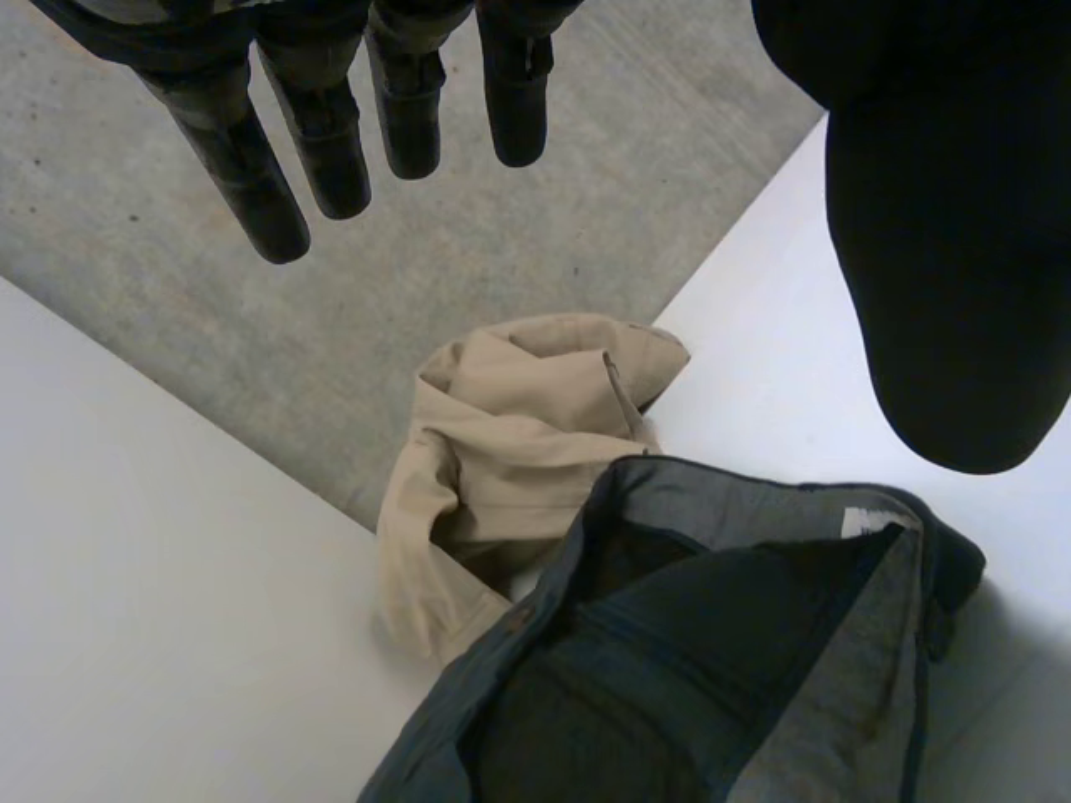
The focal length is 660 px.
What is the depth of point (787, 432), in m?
0.354
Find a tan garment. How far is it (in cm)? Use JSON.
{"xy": [504, 454], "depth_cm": 42.4}
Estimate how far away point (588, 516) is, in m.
0.350
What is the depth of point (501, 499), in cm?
45.6
